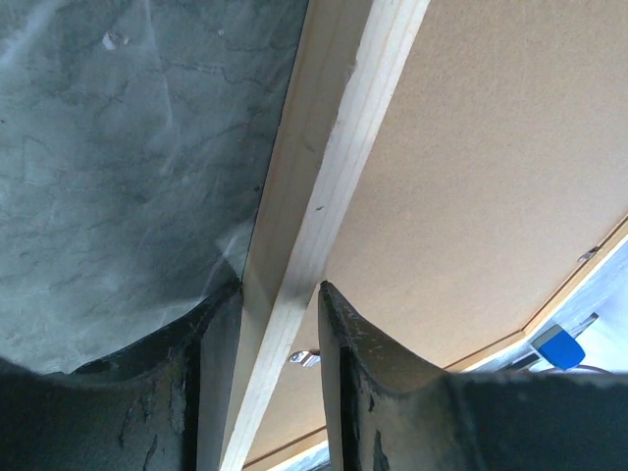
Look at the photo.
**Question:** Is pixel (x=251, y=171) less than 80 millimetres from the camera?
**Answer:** no

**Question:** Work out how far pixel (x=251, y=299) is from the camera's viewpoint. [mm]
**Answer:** Pixel (x=251, y=299) sits about 143 millimetres away.

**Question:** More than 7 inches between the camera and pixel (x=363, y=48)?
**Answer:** no

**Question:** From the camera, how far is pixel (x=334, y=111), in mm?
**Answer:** I'd say 95 millimetres.

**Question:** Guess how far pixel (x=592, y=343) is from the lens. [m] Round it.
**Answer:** 0.80 metres or so.

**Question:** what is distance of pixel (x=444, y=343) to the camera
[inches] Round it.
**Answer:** Maybe 12 inches.

